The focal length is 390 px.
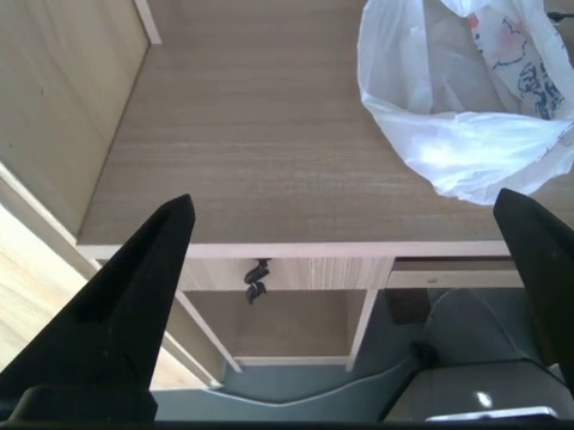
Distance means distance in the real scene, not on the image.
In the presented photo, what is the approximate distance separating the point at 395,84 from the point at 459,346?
779 millimetres

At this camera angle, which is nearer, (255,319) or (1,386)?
(1,386)

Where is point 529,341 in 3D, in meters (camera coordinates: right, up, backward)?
(0.624, -0.325, -0.977)

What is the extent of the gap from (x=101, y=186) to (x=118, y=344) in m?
0.378

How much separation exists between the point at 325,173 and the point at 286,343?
0.594 m

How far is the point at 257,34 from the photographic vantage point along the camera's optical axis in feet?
1.902

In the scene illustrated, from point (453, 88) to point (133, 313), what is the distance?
490 millimetres

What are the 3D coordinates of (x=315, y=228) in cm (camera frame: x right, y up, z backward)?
(2.9, -1.4, -38.3)

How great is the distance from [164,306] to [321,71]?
47.3cm

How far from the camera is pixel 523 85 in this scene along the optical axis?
44.1 centimetres

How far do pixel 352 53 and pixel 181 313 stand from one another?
1.595 feet

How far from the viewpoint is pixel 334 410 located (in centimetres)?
92.6

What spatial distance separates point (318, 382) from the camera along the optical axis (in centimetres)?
96.5

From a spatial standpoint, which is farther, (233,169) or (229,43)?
(229,43)

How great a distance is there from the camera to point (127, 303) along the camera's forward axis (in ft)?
0.293

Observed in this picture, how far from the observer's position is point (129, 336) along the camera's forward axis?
0.090m

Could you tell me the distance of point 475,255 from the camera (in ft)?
1.251

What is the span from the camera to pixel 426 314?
1.025m

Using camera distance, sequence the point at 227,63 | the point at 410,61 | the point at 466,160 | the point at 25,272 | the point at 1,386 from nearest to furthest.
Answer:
the point at 1,386, the point at 466,160, the point at 25,272, the point at 410,61, the point at 227,63

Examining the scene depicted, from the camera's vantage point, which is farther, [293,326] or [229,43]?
[293,326]

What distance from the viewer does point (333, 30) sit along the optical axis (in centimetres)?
58.1

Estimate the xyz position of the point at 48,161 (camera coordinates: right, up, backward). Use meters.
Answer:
(-0.205, 0.046, -0.353)

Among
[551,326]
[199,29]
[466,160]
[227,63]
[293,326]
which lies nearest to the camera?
[551,326]
